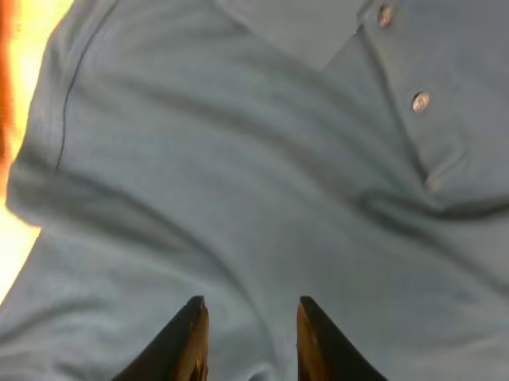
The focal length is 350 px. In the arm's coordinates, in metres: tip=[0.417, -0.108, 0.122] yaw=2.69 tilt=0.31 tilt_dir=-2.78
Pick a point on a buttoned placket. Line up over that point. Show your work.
Buttoned placket: at (420, 103)
Spot straight below the gripper: (209, 195)
Error right in the picture ~ 0.147 m
Error up in the picture ~ 0.060 m
Picture right, in the arm's axes = (cos(yaw), sin(yaw)) = (cos(2.69), sin(2.69)) = (-0.900, 0.436)
Picture up, in the arm's axes = (-sin(yaw), cos(yaw)) = (-0.436, -0.900)
Move = error right * picture right + error up * picture up = 0.147 * (-0.900, 0.436) + 0.060 * (-0.436, -0.900) = (-0.158, 0.010) m
Target = tip + move = (0.417, -0.108) + (-0.158, 0.010) = (0.259, -0.098) m
Length of the move = sqrt((-0.158)**2 + 0.010**2) = 0.158 m
Lined up before the move (within 0.02 m)? 0.158 >= 0.02, so no
